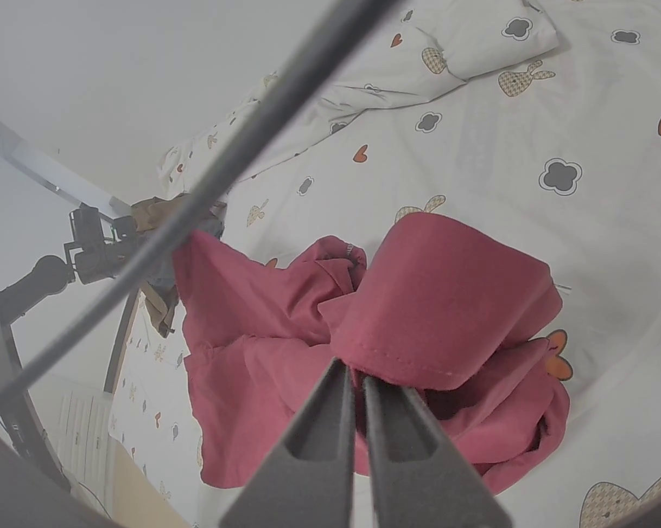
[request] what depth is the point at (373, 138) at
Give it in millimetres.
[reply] approximately 475 millimetres
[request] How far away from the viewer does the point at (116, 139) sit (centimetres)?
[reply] approximately 136.7 centimetres
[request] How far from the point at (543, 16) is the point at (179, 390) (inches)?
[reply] approximately 40.0 inches
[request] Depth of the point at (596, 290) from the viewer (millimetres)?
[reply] approximately 182 millimetres
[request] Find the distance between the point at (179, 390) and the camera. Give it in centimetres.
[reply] approximately 62.8 centimetres
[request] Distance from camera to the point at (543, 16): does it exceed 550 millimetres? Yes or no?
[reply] no
